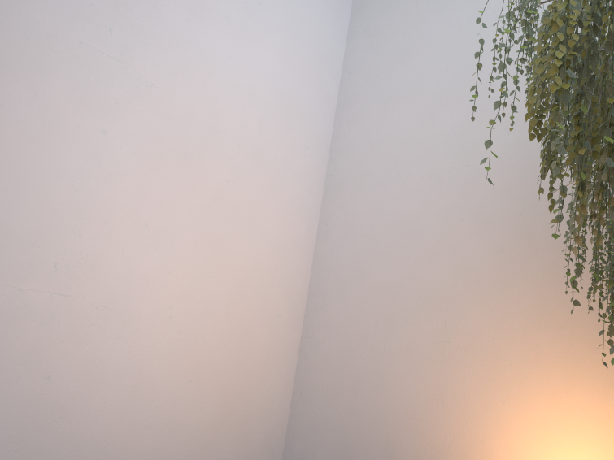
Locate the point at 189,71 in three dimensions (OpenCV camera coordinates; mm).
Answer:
(-462, -652, 3174)

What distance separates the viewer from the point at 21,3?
2646 mm

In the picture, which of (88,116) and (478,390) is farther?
(478,390)

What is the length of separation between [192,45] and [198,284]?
1.00 metres

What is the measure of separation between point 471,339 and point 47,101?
1862 mm

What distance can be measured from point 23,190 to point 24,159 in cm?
10

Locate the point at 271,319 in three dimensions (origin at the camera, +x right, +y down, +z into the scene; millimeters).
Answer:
(-152, 435, 3519)

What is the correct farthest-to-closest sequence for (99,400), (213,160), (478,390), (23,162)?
(213,160) → (478,390) → (99,400) → (23,162)

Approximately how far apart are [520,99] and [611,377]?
1446 mm

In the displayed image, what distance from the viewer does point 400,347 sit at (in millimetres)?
3319

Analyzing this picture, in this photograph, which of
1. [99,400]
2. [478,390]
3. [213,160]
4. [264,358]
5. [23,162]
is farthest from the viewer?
[264,358]

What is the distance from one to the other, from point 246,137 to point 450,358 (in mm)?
1398

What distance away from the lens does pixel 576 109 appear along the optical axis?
1549mm

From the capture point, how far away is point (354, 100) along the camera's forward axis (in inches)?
154

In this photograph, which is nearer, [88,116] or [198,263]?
[88,116]

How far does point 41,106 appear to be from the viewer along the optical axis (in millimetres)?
2683

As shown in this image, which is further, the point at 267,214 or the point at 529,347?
the point at 267,214

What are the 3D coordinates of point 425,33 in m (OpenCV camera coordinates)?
(0.60, -1.06, 3.74)

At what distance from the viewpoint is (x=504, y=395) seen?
9.62ft

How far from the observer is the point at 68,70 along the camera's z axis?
2762 mm

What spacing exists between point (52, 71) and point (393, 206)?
1.55m

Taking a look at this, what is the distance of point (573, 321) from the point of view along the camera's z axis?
2824 millimetres

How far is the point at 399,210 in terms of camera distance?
353cm
